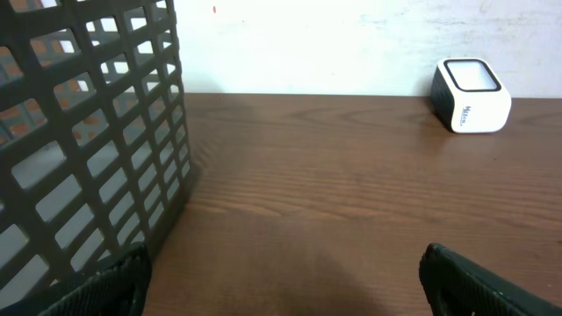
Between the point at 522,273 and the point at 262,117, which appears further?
the point at 262,117

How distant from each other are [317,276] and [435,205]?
171mm

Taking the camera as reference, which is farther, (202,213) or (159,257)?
(202,213)

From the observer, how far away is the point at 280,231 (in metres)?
0.31

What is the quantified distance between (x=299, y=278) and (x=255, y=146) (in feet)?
0.76

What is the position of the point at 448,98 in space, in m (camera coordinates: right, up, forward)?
(0.269, 0.097, 0.460)

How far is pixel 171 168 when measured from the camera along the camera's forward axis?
284mm

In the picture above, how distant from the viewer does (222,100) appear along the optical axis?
59.2 cm

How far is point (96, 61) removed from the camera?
15.2 cm

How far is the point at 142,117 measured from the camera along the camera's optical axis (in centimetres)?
20.8

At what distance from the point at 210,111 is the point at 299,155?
22.9 centimetres

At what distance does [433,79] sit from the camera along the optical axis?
561 millimetres

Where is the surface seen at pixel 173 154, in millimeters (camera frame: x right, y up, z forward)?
(-104, 4, 272)

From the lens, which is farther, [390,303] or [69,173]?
[390,303]

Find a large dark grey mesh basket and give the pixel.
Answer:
(79, 132)

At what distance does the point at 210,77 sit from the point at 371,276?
51.0cm

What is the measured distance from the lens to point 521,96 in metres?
0.57

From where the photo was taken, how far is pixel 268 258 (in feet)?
0.92
